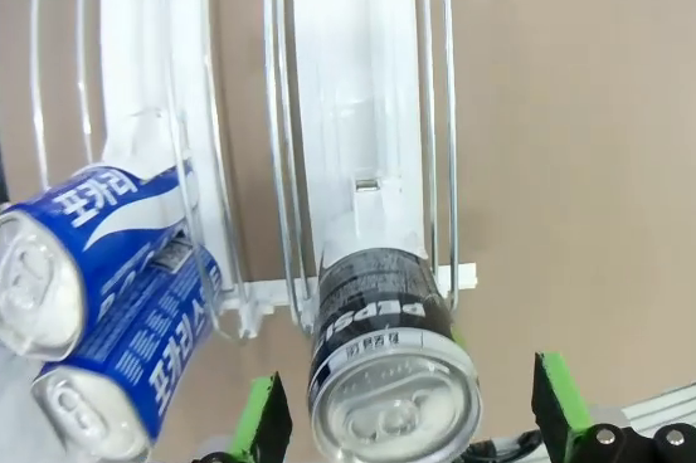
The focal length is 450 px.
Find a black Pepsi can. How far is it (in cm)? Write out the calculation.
Location: (378, 322)
Opposite edges: (311, 364), (472, 364)
Apparent span = 472 − 311 = 161 px
Physical span ≈ 5.0 cm
Depth = focal length × physical span / apparent span = 450 × 5.0 / 161 = 14.0 cm
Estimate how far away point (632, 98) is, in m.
0.258
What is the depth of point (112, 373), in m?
0.130
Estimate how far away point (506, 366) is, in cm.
31.4
